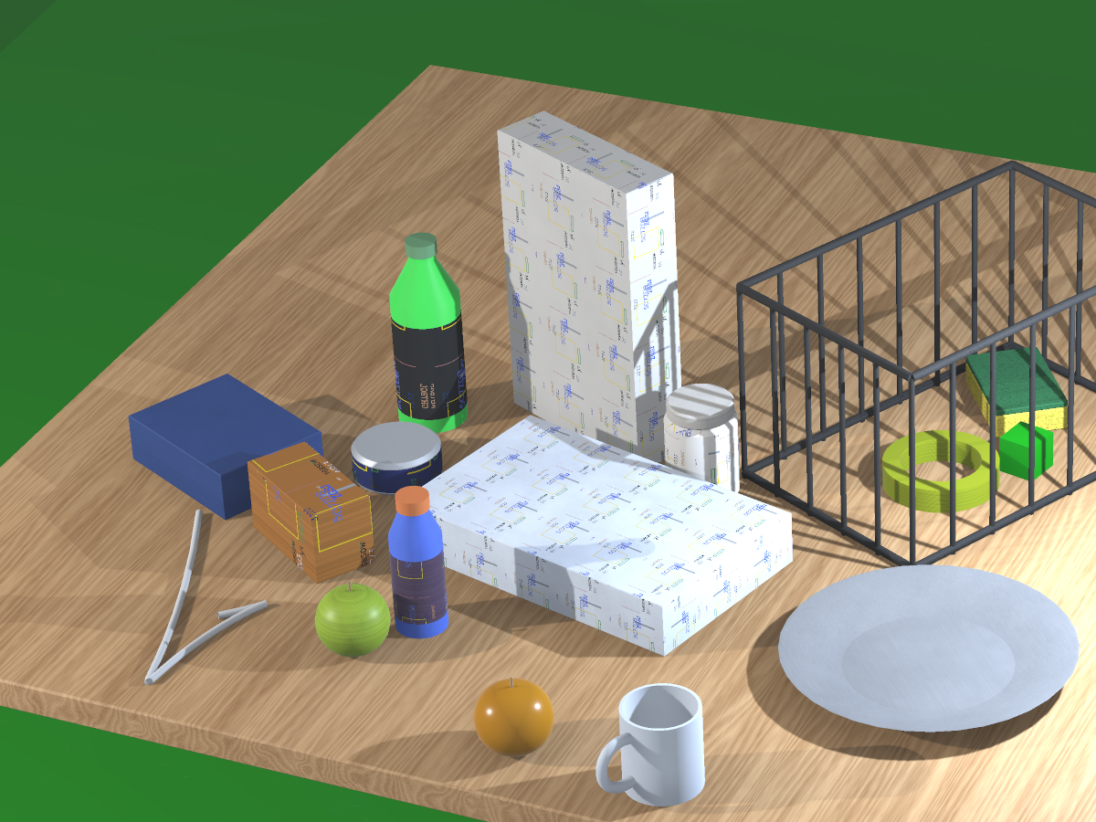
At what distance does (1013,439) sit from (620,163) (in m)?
0.45

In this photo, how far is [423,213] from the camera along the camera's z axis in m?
4.50

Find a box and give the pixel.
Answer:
[605,533]

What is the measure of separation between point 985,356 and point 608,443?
0.38 metres

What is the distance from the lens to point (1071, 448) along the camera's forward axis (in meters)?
3.93

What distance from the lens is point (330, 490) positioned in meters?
3.89

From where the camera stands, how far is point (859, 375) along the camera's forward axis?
4.06m

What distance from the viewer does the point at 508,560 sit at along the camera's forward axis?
3.84m

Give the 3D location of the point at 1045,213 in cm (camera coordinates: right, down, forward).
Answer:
(47.4, -18.8, 407.6)

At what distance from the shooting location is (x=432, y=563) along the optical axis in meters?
3.77

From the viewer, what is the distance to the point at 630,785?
356.5 cm

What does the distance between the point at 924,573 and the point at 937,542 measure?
0.09 metres

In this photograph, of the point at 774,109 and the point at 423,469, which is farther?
the point at 774,109

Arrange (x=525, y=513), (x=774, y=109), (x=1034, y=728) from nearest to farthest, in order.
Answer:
(x=1034, y=728)
(x=525, y=513)
(x=774, y=109)

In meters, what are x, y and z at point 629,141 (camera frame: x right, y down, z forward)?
(0.088, -0.292, 4.624)

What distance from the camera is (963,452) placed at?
4009 millimetres

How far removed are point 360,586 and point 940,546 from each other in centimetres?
53.7

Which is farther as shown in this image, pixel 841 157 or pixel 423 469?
pixel 841 157
